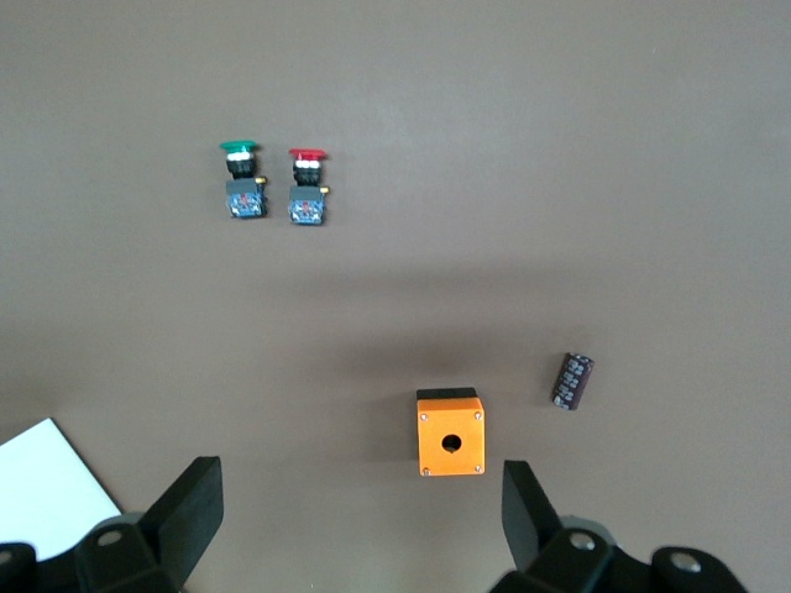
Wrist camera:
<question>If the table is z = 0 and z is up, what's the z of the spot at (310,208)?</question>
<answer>1.1 inches.</answer>
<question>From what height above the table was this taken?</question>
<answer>21.3 inches.</answer>
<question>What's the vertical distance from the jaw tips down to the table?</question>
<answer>15.5 inches.</answer>
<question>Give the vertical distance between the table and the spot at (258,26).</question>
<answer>0.0 inches.</answer>
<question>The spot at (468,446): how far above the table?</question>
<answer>2.4 inches.</answer>
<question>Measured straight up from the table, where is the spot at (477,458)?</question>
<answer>2.4 inches.</answer>
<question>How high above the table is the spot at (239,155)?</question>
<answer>1.0 inches.</answer>
